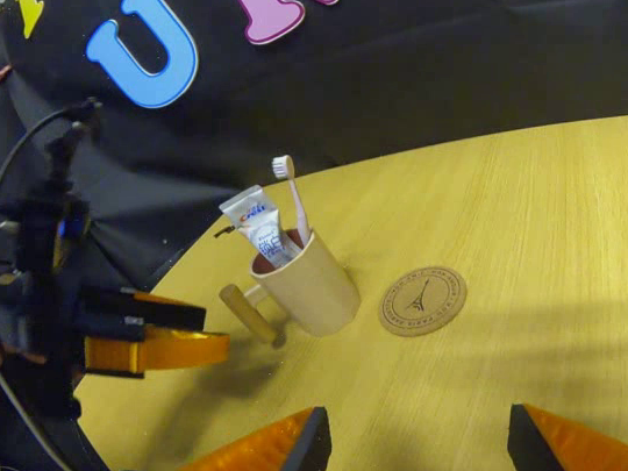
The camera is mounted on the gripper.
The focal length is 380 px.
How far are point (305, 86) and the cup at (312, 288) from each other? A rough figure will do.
Around 17 inches.
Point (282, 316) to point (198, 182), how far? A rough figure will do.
Around 25 inches.
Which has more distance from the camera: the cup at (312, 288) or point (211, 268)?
Point (211, 268).
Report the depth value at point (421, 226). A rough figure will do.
Around 18 inches.
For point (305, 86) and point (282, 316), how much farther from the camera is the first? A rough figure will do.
Around 6 inches.
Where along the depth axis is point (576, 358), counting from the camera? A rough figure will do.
Around 8 inches.
